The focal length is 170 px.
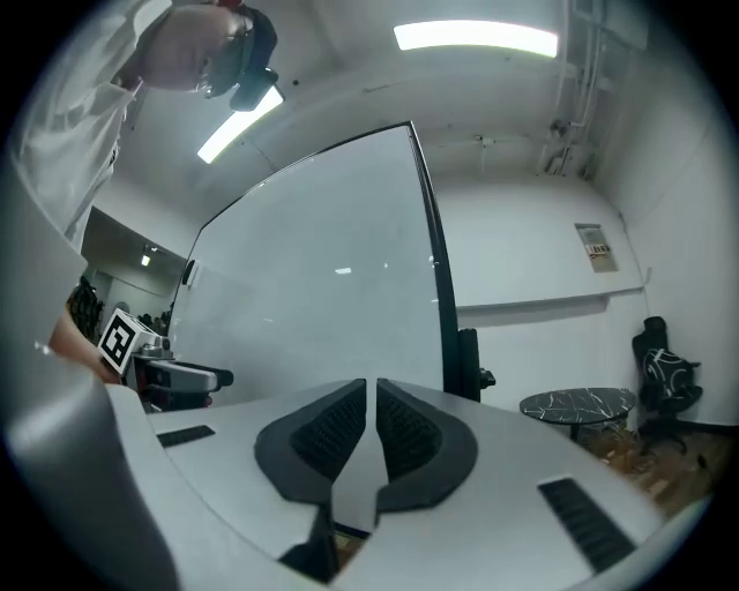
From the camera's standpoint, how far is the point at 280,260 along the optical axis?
36.0 centimetres

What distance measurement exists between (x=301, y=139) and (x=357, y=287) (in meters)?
2.386

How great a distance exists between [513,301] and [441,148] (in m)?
1.751

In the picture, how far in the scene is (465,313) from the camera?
1.383 m

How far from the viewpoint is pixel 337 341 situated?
0.214m

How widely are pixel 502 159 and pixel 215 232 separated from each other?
272.9cm

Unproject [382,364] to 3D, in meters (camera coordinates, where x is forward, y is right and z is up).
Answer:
(0.191, 0.014, -0.081)

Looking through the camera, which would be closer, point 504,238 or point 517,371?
point 517,371

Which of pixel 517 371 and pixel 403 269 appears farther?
pixel 517 371

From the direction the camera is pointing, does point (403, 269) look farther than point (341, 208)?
No

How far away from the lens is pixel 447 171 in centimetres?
177.8

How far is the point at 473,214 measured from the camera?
154.5 centimetres

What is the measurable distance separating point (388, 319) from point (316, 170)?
0.502m

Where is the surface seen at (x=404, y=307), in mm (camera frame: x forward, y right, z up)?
(235, 47, -19)

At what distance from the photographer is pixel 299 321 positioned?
0.286 meters

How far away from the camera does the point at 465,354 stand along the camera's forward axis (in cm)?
17.6

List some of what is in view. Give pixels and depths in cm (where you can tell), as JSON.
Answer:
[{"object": "dark chair", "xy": [664, 380]}, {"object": "round marble table", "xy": [577, 404]}, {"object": "board", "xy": [323, 254], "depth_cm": 31.8}]

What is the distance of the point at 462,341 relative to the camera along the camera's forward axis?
18.4 centimetres
